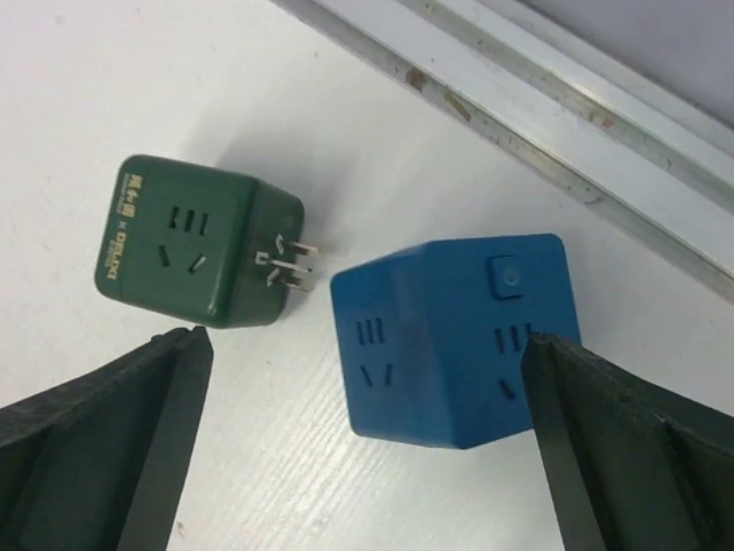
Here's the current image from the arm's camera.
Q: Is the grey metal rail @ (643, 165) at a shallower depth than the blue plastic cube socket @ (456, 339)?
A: no
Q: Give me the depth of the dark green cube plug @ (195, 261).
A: ~21cm
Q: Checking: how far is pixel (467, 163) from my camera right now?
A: ~24cm
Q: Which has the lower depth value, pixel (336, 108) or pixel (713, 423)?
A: pixel (713, 423)
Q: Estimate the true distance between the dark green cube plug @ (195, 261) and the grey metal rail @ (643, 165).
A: ~19cm
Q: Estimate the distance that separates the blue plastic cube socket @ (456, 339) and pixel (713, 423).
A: ~8cm
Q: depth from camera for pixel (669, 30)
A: ~23cm
